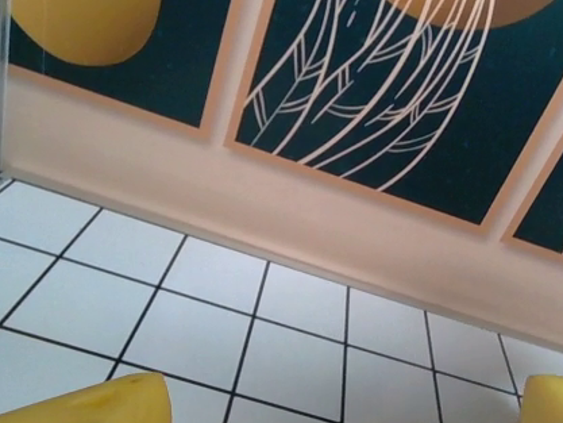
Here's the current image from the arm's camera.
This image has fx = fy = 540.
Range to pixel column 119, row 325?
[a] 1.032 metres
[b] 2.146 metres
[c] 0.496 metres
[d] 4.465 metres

c

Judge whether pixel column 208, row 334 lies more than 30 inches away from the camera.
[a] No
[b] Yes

a

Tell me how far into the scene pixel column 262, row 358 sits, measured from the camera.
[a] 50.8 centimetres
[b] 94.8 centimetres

a

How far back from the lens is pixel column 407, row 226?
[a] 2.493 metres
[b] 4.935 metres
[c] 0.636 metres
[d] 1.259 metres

c

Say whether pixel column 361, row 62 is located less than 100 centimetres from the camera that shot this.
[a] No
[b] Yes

b

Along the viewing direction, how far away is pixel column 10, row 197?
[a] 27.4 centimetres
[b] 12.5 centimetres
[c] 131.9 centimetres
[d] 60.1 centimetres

d

